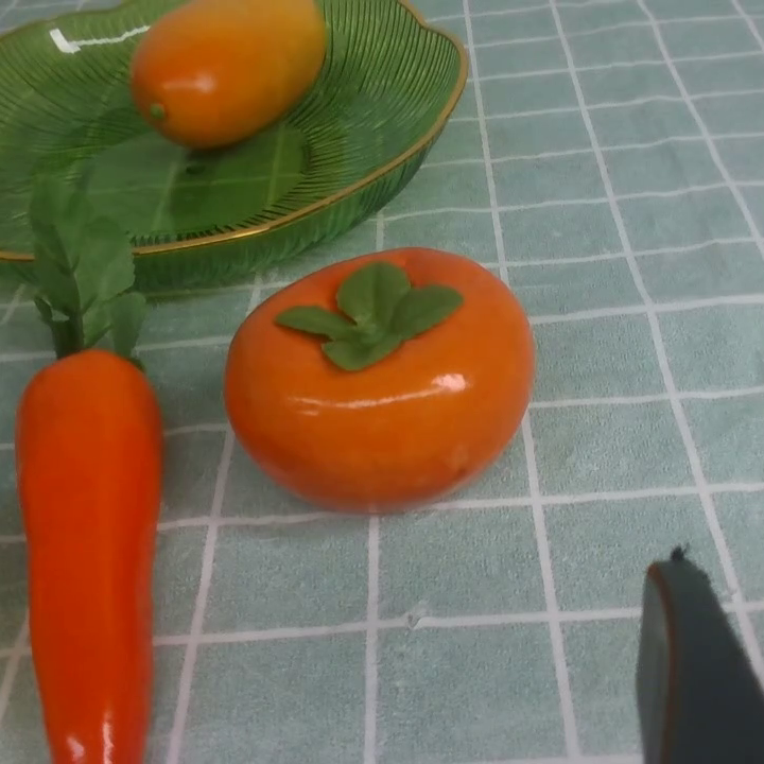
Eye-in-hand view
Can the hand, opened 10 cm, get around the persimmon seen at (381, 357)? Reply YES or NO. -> YES.
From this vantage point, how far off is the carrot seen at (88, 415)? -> Approximately 27.0 cm.
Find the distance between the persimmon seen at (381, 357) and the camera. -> Approximately 24.9 cm.
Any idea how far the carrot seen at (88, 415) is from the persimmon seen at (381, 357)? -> Approximately 8.6 cm.
